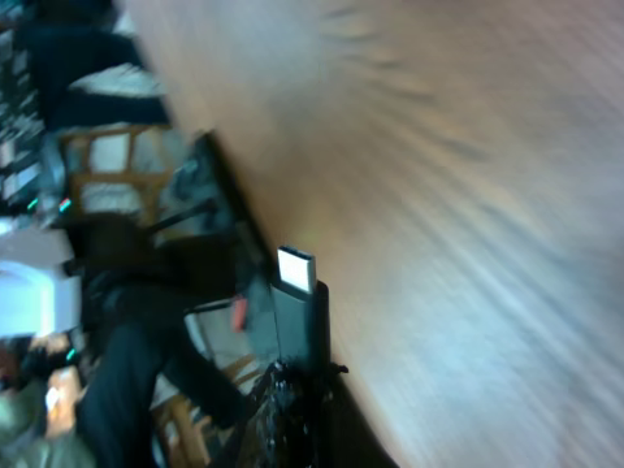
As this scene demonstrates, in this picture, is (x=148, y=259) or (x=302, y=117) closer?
(x=148, y=259)

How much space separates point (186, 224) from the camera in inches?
17.11

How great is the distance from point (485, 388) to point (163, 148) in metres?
2.464

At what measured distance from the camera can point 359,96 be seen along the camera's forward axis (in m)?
0.294

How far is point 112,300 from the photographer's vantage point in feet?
0.971

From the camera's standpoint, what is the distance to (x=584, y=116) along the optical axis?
0.189 metres

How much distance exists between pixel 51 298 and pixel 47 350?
1166 millimetres

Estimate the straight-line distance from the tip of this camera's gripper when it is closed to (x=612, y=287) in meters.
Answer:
0.166

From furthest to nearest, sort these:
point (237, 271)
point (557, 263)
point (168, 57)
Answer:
point (168, 57)
point (237, 271)
point (557, 263)

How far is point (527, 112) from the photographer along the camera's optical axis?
0.208 m

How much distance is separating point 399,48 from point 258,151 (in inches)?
7.03

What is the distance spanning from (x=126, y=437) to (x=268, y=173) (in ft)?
3.351

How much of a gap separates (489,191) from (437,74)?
7.6 cm

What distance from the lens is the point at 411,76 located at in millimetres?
259

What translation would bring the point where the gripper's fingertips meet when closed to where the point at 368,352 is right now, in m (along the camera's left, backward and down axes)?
(-0.042, -0.221, 0.055)

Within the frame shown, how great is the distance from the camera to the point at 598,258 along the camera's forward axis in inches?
7.53

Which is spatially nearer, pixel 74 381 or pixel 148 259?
pixel 148 259

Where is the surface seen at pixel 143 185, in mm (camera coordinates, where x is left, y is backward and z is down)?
(933, -2332, -270)

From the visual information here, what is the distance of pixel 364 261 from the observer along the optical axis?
1.009 feet

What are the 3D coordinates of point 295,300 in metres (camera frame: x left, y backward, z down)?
(0.003, -0.085, 0.013)

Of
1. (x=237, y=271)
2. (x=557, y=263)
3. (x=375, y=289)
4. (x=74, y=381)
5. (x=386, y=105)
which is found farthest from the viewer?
(x=74, y=381)

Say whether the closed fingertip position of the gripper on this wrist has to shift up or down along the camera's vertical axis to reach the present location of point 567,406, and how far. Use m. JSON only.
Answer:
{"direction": "down", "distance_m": 0.052}

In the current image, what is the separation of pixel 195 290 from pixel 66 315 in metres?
0.092

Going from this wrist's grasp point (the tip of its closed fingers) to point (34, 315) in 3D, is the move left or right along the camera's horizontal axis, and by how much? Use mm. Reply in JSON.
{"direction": "left", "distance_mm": 182}

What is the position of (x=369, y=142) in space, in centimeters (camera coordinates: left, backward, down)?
(-4.0, -29.1, -6.4)

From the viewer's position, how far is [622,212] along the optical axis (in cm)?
18.2

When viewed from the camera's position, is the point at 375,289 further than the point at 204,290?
No
